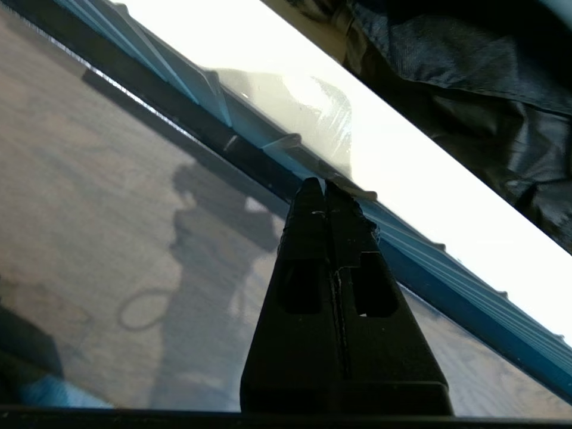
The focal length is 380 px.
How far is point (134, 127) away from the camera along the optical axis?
0.50m

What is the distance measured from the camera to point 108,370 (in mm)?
510

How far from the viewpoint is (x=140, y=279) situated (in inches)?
20.51

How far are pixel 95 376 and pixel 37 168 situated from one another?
0.28 m

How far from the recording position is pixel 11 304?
0.49m

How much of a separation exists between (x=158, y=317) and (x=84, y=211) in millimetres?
172

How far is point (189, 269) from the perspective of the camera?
0.53 metres

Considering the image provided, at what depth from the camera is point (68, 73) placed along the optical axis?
48.1 centimetres

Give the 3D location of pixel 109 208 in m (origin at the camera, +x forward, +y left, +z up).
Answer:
(0.507, 0.233, 0.008)

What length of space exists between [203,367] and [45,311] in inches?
8.64

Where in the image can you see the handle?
[171, 108]

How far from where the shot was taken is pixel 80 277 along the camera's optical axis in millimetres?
506

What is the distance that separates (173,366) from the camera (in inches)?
20.84

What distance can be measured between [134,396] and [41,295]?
182 millimetres

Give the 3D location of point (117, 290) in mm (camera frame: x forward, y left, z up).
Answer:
(518, 229, -103)
